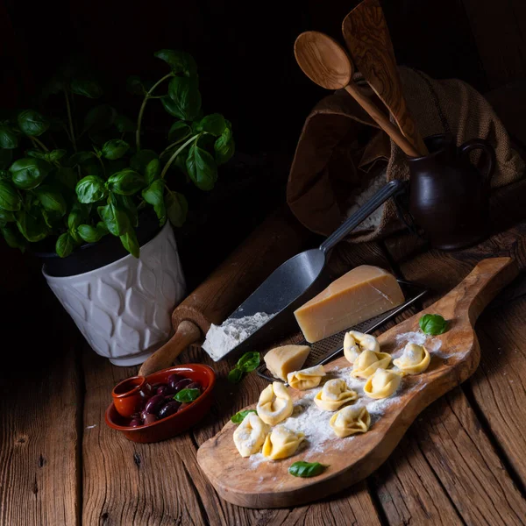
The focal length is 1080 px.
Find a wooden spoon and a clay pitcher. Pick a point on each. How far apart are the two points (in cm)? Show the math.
Wooden spoon: pixel (340, 77), depth ≈ 115.7 cm
Clay pitcher: pixel (451, 192), depth ≈ 125.7 cm
Gap across the image ≈ 17.8 cm
Depth gap = 125.7 − 115.7 = 10.0 cm
Straight-line distance = √(gap across the image² + depth gap²) = √(17.8² + 10.0²) = 20.4 cm
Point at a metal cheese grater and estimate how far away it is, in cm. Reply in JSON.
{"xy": [337, 339], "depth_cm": 121.2}
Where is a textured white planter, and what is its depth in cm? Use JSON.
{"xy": [126, 300], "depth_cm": 129.3}
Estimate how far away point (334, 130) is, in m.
1.422
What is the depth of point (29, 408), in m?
1.307
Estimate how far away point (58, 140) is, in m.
1.305
